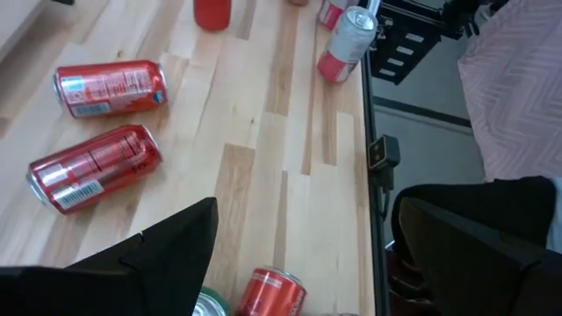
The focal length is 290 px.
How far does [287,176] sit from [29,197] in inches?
12.22

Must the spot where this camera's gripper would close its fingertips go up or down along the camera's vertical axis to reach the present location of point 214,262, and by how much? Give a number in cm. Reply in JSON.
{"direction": "down", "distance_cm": 10.2}

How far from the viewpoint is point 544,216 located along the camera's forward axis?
0.573 meters

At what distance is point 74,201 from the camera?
28.9cm

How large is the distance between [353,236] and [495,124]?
208.8 centimetres

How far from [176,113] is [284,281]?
281mm

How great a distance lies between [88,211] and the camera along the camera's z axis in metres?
0.327

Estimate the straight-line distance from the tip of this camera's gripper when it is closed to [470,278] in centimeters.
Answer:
5.4

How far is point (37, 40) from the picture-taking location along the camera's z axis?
411mm

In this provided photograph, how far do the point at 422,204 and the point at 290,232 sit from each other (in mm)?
295

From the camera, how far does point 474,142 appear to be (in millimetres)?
1960

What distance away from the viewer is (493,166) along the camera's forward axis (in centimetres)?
184.5

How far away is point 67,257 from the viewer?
300 millimetres

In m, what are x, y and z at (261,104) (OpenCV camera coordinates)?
(-0.037, -0.091, 0.468)

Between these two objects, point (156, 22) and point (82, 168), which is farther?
point (156, 22)

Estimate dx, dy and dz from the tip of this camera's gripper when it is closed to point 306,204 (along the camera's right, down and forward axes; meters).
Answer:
(0.023, 0.043, 0.295)

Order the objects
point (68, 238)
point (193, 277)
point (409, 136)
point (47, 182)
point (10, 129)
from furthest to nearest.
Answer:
point (409, 136), point (10, 129), point (68, 238), point (47, 182), point (193, 277)

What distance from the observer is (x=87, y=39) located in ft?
1.429

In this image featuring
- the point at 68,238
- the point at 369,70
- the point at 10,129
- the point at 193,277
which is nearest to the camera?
the point at 193,277

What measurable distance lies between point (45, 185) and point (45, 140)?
0.113m

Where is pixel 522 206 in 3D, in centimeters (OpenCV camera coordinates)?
(50.9, 9.8, 59.8)

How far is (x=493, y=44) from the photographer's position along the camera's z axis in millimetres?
2137

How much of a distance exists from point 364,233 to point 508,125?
2.004 m

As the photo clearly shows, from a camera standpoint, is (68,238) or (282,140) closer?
(68,238)

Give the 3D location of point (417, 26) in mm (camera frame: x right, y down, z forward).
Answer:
(350, -350, 737)

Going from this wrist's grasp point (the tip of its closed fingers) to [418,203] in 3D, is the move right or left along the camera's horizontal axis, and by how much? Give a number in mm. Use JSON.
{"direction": "right", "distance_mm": 36}
